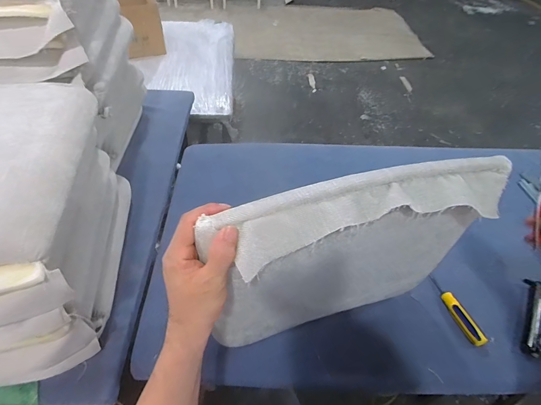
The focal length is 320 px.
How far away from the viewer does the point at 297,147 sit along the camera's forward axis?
1076mm

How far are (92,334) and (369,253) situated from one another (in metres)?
0.453

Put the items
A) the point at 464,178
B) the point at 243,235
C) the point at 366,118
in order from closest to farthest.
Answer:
the point at 243,235 < the point at 464,178 < the point at 366,118

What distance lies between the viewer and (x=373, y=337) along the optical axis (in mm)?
643

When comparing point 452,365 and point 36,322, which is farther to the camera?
point 452,365

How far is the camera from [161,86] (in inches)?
60.97

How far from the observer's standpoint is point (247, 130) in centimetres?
273.6

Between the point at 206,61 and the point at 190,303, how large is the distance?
64.31 inches

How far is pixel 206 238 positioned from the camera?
13.24 inches

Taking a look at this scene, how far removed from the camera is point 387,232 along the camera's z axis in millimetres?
438

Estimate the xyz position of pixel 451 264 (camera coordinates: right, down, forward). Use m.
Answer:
(0.430, 0.147, 0.755)

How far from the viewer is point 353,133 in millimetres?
2406

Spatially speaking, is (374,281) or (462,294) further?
(462,294)

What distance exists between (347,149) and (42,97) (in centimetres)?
87.4

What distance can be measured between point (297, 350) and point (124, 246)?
42.8 cm

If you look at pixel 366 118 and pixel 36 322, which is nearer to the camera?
pixel 36 322

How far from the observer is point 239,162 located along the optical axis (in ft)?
3.433

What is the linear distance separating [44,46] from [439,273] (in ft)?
3.044

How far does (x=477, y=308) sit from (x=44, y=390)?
843 millimetres

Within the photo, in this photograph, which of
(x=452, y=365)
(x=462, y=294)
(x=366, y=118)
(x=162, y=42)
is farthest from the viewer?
(x=366, y=118)

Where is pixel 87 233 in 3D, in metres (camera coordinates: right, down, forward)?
(-0.309, 0.053, 0.537)

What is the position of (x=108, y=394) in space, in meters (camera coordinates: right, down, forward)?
(-0.269, 0.320, 0.526)

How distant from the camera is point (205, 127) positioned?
243.4 cm
